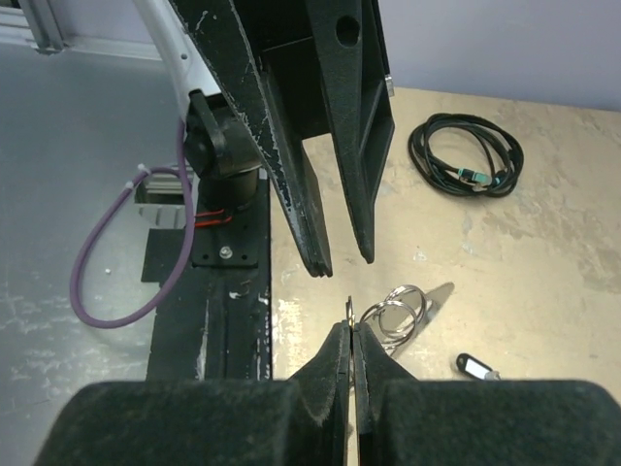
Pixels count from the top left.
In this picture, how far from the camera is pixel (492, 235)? 54.4 cm
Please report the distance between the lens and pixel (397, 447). 3.2 cm
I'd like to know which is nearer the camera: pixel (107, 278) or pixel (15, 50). Pixel (107, 278)
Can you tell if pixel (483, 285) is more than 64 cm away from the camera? No
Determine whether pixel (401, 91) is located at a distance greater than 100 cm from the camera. No
